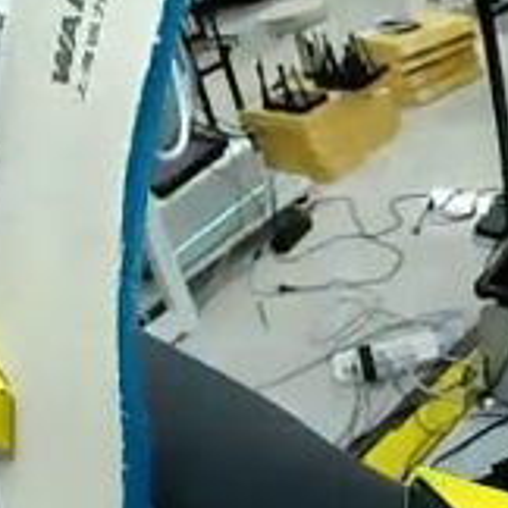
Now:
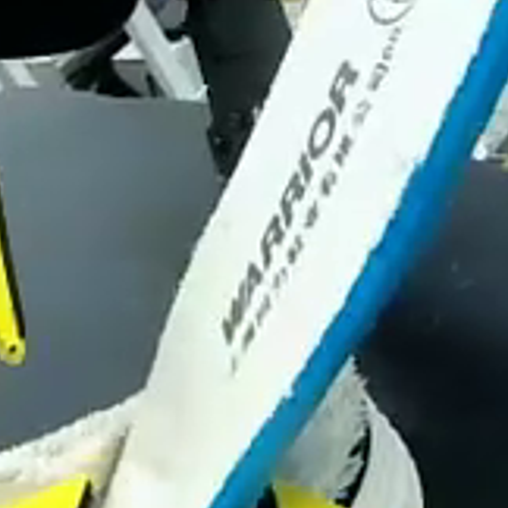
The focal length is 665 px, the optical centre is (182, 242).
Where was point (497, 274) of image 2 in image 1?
out of view
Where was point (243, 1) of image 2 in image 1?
hidden
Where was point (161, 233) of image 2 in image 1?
hidden
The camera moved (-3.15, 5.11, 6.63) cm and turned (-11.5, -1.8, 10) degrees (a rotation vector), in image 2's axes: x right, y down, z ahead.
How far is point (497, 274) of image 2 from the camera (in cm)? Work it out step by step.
Match in image 1: out of view, so can't triangulate
Estimated depth ≈ 20.1 cm
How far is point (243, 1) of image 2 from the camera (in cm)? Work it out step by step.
Match in image 1: hidden, so can't triangulate
Estimated depth ≈ 15.8 cm
